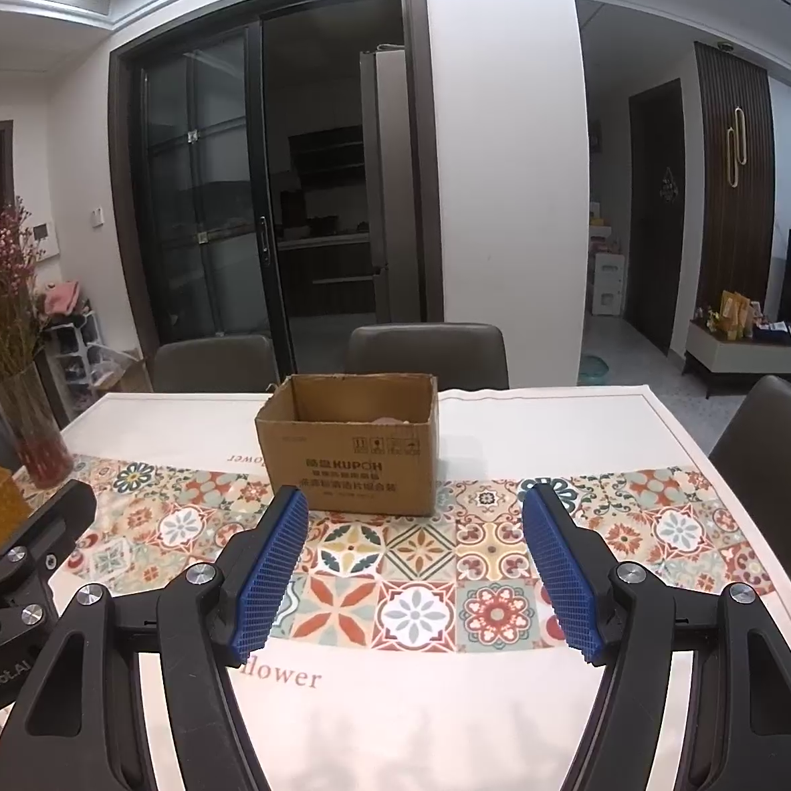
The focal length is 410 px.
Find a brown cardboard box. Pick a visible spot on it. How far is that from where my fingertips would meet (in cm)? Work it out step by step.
Where the fingertips would meet: at (417, 496), depth ≈ 12.9 cm
Brown cardboard box: at (324, 442), depth ≈ 50.3 cm
Ahead = object depth − fingertip depth = 50.3 − 12.9 = 37.4 cm
Right of the fingertips ≈ -11.3 cm
Down from the fingertips ≈ 3.8 cm
Distance = √(ahead² + right² + down²) = √(37.4² + (-11.3)² + 3.8²) = 39.3 cm
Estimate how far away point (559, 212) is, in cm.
142.4
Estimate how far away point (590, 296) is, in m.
3.489
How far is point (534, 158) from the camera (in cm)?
133.9
